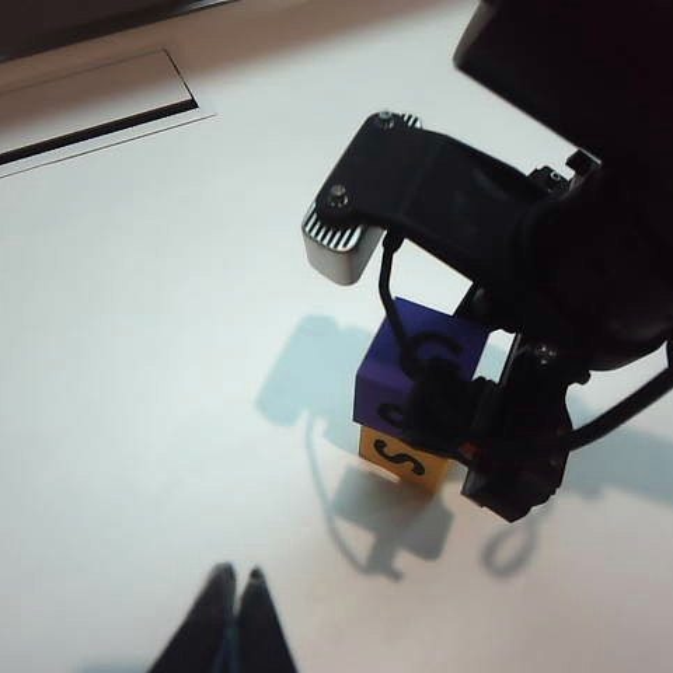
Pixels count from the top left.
nearer jaws the yellow block at (x=419, y=468) vs the purple block at (x=382, y=384):
purple block
